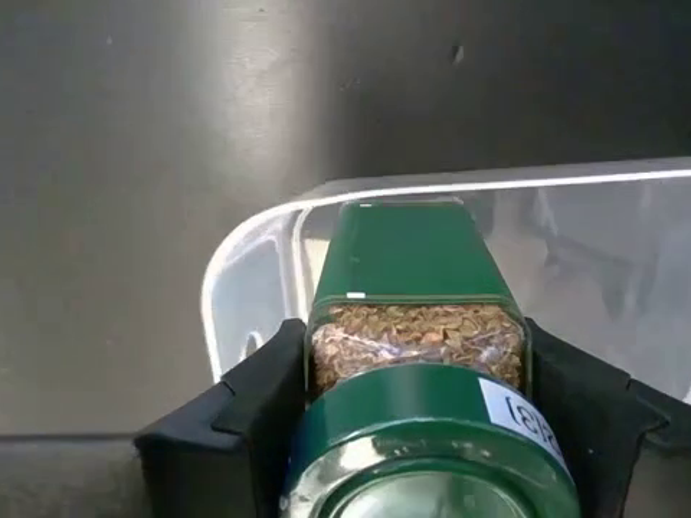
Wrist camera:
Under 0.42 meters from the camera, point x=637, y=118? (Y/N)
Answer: Y
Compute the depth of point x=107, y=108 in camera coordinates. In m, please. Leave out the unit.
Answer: 0.170
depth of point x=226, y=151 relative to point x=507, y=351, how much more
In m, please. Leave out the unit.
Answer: 0.093
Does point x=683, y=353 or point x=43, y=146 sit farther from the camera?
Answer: point x=683, y=353
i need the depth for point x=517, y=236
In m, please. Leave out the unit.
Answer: 0.184
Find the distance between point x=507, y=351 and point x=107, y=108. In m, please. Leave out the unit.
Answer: 0.160
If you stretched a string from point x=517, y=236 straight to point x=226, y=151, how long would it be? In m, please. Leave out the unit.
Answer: 0.117
